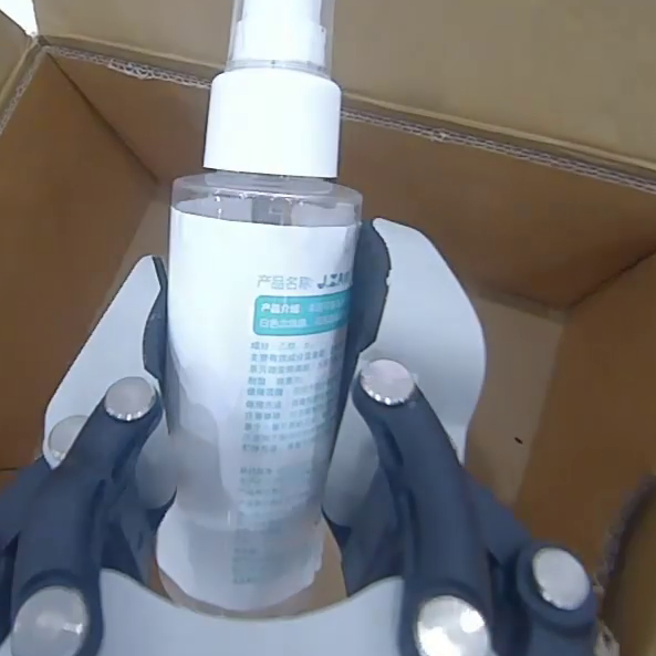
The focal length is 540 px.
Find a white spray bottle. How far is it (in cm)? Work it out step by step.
Position in the image: (261, 230)
Endpoints: (168, 255), (351, 271)
Apparent size = sqrt((351 - 168)^2 + (271 - 255)^2) = 184 px
Real size ≈ 3.7 cm
Depth = focal length * real size / apparent size = 540 * 3.7 / 184 = 10.9 cm
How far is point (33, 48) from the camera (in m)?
0.255
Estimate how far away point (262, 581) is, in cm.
11.6
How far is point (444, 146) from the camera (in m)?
0.204
